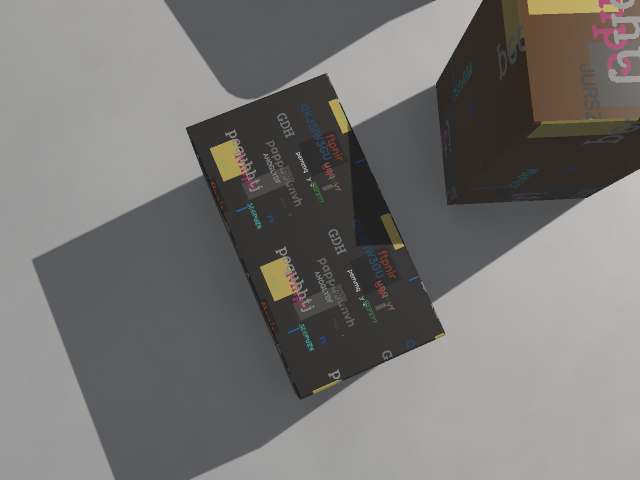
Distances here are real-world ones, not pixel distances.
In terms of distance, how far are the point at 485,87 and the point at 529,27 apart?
0.157 feet

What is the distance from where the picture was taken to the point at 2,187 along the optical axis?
380 millimetres

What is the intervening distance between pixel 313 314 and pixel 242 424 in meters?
0.097

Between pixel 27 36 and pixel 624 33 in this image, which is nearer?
pixel 624 33

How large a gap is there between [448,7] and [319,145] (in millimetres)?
151

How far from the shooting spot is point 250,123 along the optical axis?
313 millimetres

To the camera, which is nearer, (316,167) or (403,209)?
(316,167)

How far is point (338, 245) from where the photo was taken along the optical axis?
0.306 m

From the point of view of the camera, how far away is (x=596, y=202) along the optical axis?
39.7 centimetres

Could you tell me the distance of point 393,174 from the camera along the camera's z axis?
0.393m

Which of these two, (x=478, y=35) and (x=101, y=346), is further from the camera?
(x=101, y=346)

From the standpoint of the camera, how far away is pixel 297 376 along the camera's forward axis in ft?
0.972

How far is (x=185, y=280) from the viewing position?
377mm

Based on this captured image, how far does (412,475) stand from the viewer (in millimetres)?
367

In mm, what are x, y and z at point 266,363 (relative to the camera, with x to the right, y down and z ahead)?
(-27, 62, 372)

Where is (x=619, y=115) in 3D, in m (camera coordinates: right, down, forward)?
(0.107, -0.044, 0.264)

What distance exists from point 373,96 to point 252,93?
2.57 inches
